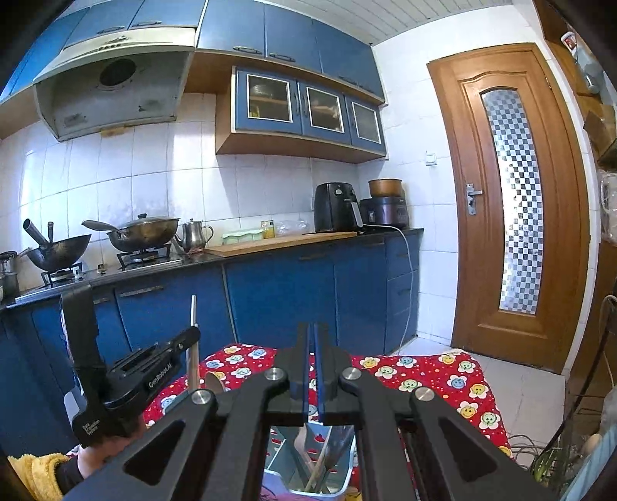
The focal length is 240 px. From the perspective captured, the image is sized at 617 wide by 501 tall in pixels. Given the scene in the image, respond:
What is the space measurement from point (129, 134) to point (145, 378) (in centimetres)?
132.7

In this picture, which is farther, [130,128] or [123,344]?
[130,128]

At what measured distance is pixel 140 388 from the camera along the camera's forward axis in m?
0.120

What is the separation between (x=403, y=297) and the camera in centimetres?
138.3

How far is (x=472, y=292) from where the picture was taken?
116.3cm

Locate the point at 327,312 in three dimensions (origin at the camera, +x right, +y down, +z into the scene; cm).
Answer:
(8.2, 19.7, 102.7)

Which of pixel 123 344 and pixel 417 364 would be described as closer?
pixel 417 364

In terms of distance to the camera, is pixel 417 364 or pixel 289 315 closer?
pixel 417 364

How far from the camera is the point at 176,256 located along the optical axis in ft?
2.931

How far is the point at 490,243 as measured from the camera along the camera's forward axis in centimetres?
103.6

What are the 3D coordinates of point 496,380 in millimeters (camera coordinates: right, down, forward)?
(1022, 616, 880)

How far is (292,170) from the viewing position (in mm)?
1410

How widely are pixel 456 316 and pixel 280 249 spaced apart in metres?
1.176

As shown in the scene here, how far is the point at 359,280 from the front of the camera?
1.130 m

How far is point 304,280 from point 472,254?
99.5 centimetres

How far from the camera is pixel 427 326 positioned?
4.883 feet

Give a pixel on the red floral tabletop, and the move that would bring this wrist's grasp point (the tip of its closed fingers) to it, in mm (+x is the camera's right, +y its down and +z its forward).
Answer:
(435,379), offset (220, 160, 208)

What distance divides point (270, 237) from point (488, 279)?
127.8 cm
